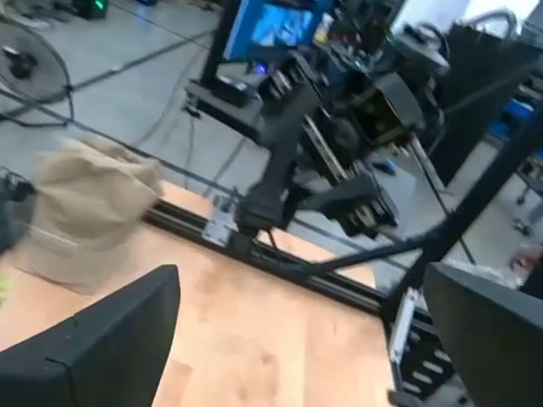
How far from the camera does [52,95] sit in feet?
8.292

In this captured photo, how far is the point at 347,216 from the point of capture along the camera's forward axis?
0.386 meters

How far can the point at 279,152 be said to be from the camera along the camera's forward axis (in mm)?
772

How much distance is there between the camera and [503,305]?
0.077 meters

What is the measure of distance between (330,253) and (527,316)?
37.03 inches

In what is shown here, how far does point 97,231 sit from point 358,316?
566 mm

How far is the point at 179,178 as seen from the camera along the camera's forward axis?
2.706 m

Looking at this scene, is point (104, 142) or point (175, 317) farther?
point (104, 142)

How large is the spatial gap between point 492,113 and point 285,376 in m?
4.616

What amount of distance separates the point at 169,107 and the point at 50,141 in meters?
1.383

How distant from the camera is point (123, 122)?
9.899 ft

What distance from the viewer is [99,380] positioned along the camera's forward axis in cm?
6.5

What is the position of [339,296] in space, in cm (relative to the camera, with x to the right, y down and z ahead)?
(15.2, 20.7, 87.5)

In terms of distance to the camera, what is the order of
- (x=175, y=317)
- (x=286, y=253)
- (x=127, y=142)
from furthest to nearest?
(x=127, y=142)
(x=286, y=253)
(x=175, y=317)

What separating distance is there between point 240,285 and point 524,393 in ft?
2.411

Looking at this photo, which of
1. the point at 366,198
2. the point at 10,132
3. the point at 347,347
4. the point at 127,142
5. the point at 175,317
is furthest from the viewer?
the point at 127,142

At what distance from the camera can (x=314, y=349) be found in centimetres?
72.8

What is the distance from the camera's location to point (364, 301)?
89.5 centimetres

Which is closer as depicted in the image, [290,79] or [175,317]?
[175,317]

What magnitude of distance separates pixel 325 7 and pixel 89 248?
4.493 ft

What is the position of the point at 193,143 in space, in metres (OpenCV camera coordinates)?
(-0.639, -0.487, 3.185)

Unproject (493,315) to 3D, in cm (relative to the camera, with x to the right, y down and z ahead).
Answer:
(4.4, 2.2, 7.9)

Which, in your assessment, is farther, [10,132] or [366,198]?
[10,132]
